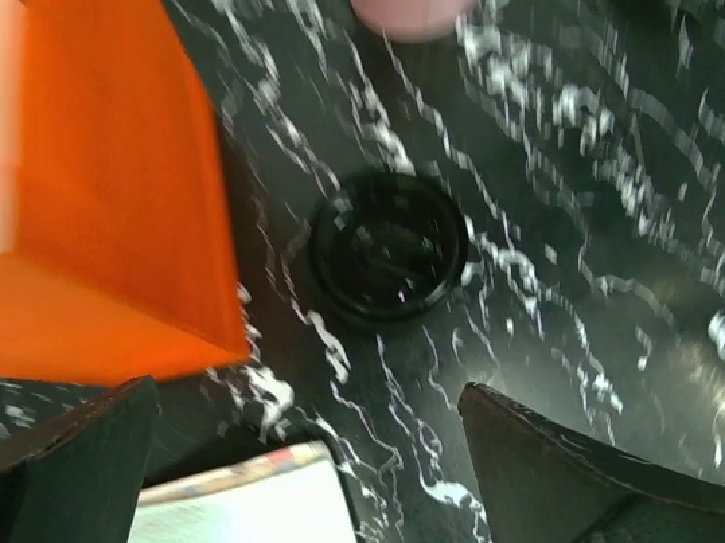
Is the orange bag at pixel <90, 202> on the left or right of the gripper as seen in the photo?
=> Left.
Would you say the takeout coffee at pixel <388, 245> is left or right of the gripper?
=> Right.
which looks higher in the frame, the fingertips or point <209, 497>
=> The fingertips.
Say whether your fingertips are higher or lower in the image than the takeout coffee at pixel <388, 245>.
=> Lower.
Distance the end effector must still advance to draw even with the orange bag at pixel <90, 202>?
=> 5.4 centimeters.
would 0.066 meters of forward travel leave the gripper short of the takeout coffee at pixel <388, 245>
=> Yes.
